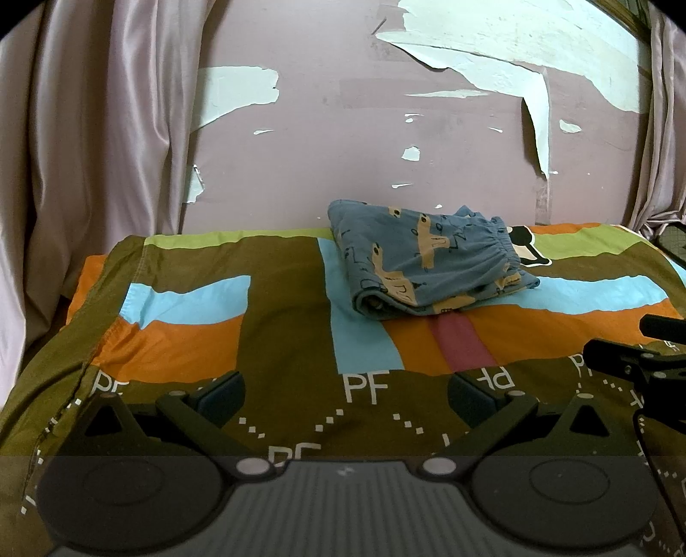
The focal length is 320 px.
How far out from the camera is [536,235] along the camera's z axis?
447 mm

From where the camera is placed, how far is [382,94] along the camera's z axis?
381mm

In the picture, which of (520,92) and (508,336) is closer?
(508,336)

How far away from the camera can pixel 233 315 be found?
255 mm

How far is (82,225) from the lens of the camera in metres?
0.355

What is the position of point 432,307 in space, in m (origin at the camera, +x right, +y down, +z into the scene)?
(0.073, 0.011, 0.268)

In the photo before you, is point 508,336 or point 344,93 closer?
point 508,336

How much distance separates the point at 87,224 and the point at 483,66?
0.666 meters

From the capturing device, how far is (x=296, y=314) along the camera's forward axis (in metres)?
0.259

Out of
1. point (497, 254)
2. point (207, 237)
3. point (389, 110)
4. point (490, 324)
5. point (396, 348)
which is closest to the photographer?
point (396, 348)

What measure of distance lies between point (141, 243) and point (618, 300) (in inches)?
23.85

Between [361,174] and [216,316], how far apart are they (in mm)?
295

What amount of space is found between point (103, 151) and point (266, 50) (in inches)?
10.75

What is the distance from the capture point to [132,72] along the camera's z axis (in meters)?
0.244

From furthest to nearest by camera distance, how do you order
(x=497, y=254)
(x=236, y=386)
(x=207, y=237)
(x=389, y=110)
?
(x=389, y=110), (x=207, y=237), (x=497, y=254), (x=236, y=386)

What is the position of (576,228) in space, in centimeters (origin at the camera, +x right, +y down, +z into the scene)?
(41.6, -12.0, 45.9)

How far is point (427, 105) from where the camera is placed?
1.292 ft

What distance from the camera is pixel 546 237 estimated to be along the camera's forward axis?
444 millimetres

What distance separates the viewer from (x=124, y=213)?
361mm

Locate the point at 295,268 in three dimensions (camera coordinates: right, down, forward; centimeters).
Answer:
(-5.1, -2.6, 31.0)

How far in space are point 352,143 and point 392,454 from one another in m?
0.394

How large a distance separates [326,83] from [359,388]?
386mm

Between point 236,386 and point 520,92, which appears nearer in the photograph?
point 236,386
